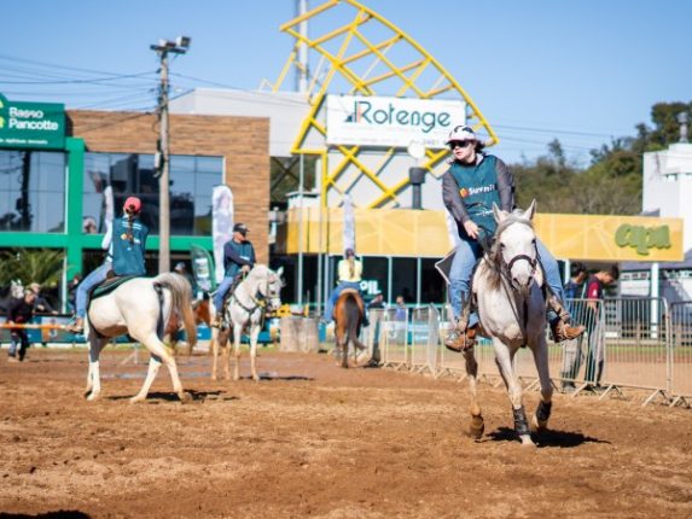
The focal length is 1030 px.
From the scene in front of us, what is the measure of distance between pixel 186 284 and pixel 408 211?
1209 inches

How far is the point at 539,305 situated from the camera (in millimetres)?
10127

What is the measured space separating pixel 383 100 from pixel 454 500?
4333cm

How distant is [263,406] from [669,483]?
699cm

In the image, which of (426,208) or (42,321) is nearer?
(42,321)

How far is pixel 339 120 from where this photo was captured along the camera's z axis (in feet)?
161

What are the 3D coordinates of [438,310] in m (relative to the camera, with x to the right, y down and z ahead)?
(2.15, 1.19, 23.80)

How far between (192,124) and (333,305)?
23591 mm

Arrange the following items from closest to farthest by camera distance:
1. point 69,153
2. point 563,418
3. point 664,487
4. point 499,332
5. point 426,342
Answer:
1. point 664,487
2. point 499,332
3. point 563,418
4. point 426,342
5. point 69,153

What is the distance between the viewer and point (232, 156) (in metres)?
48.1

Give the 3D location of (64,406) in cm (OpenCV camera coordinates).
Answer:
(-378, 197, 1368)

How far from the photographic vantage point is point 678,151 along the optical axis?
2276 inches

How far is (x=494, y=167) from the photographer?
10648 mm

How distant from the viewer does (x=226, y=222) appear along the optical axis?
119 feet

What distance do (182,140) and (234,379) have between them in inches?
1152

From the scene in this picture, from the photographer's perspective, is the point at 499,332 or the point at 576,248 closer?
the point at 499,332

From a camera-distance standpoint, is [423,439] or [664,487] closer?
[664,487]

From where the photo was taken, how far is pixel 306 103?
51901mm

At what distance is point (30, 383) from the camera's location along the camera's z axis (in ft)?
59.8

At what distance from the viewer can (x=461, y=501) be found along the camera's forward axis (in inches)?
286

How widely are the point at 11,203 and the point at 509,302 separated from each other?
38.8 m

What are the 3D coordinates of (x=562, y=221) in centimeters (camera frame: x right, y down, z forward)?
(948, -167, 4528)

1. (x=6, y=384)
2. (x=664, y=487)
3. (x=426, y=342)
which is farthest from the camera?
(x=426, y=342)
